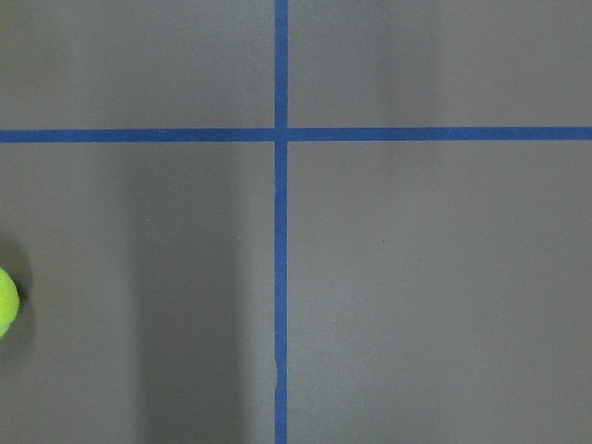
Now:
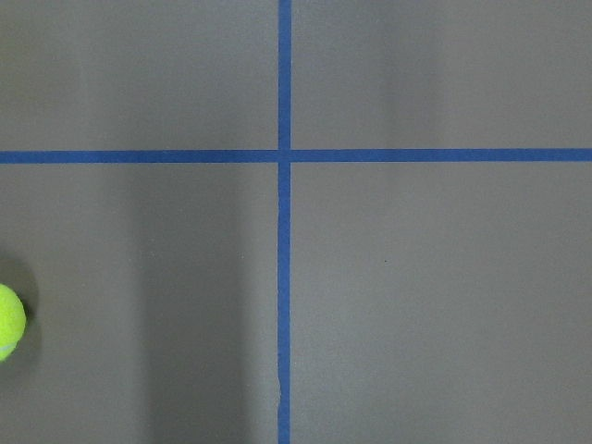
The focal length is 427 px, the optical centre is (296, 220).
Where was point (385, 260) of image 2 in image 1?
[383, 241]
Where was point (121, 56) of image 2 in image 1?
[115, 33]
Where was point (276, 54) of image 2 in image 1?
[272, 30]
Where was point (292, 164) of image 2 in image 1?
[289, 143]
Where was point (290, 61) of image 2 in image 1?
[287, 38]
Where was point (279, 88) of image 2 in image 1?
[276, 65]
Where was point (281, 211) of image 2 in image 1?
[278, 191]
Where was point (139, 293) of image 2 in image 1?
[133, 275]
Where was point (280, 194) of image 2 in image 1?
[277, 174]
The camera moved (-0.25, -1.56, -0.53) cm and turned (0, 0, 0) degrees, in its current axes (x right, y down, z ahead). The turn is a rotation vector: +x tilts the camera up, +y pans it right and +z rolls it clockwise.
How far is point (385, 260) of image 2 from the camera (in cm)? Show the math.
Same point in image 1: (383, 241)
Lens distortion: small
With the camera's turn undone = (383, 241) rotated by (0, 0, 0) degrees = (383, 241)
Parallax in y = 241 - 260 = -19 px
Pixels from centre = 241 - 220 = 21 px
Depth = (focal length * move down - pixels from centre * move ahead) / parallax = (427 * (-1.56) - 21 * (-0.53)) / (-19) = (-666.12 - (-11.13)) / (-19) = -654.99 / (-19) = 34.5 cm
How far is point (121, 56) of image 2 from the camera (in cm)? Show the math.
Same point in image 1: (115, 33)
Lens distortion: small
With the camera's turn undone = (115, 33) rotated by (0, 0, 0) degrees = (115, 33)
Parallax in y = 33 - 56 = -23 px
Pixels from centre = 33 - 220 = -187 px
Depth = (focal length * move down - pixels from centre * move ahead) / parallax = (427 * (-1.56) - (-187) * (-0.53)) / (-23) = (-666.12 - 99.11) / (-23) = -765.23 / (-23) = 33.3 cm
